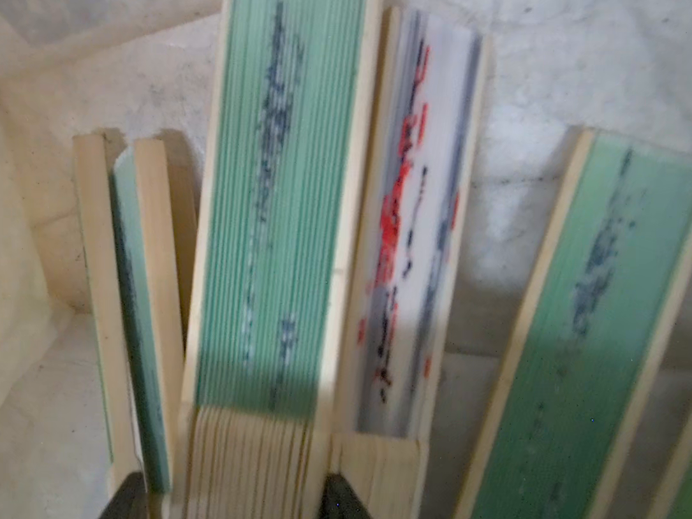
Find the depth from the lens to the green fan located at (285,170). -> 3.8 inches
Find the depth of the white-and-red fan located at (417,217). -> 4.5 inches
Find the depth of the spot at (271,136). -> 3.8 inches
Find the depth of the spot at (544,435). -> 4.8 inches
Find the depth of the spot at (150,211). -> 4.7 inches
